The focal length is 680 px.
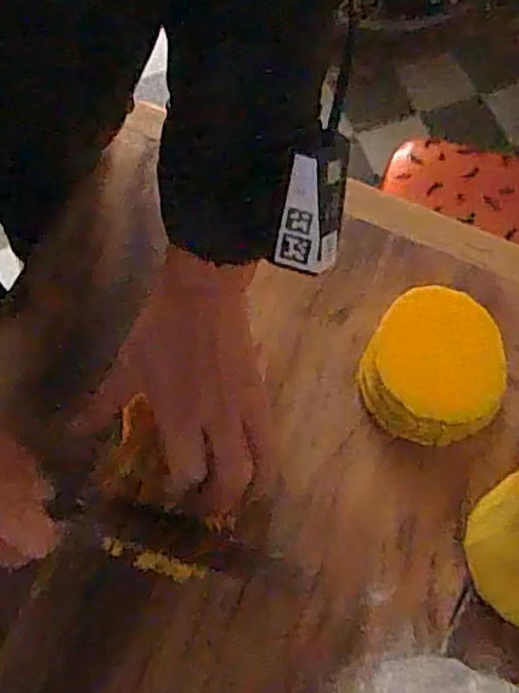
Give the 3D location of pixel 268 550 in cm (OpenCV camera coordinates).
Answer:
(0.5, 12.1, 42.6)

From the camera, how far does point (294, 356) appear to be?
0.46 m

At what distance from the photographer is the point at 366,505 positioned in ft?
1.43

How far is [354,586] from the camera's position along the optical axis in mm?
423

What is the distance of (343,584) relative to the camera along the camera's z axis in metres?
0.42

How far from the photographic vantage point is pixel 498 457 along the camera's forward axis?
440 mm

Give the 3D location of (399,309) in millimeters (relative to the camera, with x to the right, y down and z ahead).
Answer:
(92, -26, 448)

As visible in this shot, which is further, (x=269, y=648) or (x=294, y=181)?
(x=269, y=648)

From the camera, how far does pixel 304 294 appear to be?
47.0 cm

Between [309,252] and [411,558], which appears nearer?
[309,252]

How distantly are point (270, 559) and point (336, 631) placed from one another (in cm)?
5.4

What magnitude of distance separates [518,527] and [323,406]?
0.13 m

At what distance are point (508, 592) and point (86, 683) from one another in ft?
0.80

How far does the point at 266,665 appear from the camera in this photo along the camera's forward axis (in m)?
0.41

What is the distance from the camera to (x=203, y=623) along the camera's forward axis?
414 millimetres

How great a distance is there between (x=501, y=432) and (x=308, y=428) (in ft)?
0.40

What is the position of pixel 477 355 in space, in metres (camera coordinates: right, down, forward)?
(0.139, 0.004, 0.441)

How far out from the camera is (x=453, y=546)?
427 mm

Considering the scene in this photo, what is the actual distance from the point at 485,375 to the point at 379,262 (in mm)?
105

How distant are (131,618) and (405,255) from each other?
29.2cm
